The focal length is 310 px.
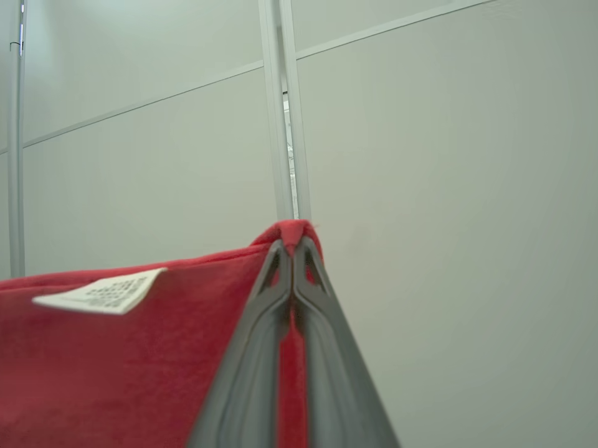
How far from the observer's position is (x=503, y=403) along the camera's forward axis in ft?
1.745

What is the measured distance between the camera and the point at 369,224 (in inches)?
24.14

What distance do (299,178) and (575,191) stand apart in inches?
18.47

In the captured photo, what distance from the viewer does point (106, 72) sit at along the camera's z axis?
811mm

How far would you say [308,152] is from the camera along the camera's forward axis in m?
0.647

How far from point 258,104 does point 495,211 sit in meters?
0.510

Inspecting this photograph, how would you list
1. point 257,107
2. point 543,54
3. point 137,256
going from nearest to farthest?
1. point 543,54
2. point 257,107
3. point 137,256

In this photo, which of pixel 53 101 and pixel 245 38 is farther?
pixel 53 101

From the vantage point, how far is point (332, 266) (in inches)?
24.70

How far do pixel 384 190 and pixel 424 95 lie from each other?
18.6cm

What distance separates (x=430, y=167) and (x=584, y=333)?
14.15 inches

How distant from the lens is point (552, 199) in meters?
0.516

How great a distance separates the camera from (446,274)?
1.871 feet

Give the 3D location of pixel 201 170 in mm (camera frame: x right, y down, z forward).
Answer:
(-231, -128, 718)

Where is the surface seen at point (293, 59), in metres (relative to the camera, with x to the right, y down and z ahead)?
(-0.011, -0.351, 0.650)

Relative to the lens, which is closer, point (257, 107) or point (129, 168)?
point (257, 107)

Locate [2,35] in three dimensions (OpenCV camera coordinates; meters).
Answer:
(-1.031, -0.659, 0.958)

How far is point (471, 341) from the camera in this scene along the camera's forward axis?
55.1 cm

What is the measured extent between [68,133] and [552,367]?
125.0 centimetres

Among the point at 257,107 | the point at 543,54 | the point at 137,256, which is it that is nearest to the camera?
the point at 543,54

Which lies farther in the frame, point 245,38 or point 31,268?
point 31,268

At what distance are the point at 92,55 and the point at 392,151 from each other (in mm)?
870

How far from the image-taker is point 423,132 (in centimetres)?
58.5
